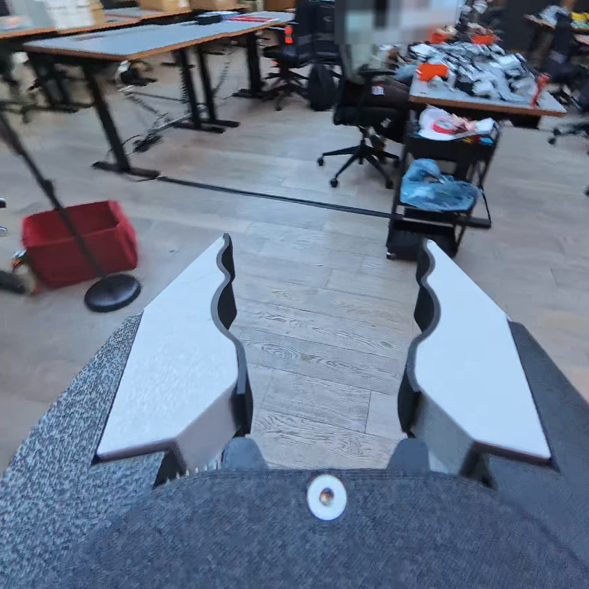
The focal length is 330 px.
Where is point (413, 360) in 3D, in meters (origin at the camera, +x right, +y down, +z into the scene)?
(0.029, 0.015, 0.076)

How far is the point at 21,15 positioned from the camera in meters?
3.29

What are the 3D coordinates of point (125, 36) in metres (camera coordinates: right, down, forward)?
(-1.253, -1.972, 2.471)

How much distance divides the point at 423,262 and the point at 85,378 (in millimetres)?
104

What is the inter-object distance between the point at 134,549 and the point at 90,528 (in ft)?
0.04

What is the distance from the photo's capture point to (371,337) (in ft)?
4.81

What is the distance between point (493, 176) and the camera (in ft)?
8.20

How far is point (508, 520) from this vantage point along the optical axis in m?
0.05

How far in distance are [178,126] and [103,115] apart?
1.20 meters

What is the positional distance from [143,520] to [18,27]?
463.9 cm

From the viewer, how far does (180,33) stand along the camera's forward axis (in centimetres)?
256.5

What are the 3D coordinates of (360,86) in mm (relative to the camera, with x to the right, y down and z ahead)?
(451, -1386, 2019)

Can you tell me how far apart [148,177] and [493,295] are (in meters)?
2.57

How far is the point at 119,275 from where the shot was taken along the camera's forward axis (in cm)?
179.7

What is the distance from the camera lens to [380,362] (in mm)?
1376

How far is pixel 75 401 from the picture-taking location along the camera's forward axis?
0.07m

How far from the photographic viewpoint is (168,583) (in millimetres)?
47

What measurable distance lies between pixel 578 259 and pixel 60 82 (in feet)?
16.88
